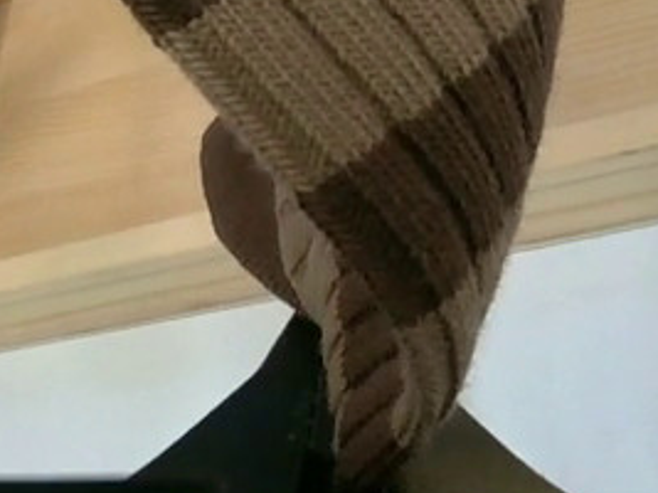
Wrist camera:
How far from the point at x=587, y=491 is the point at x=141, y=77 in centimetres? About 29.2 centimetres, straight-line.
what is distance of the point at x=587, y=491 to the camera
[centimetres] Approximately 31.3 centimetres.
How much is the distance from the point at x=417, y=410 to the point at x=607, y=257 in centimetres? I'd say 27.6 centimetres.
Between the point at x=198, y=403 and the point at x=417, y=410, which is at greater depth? Farther: the point at x=198, y=403
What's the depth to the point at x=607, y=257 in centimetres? Roughly 34.4 centimetres.
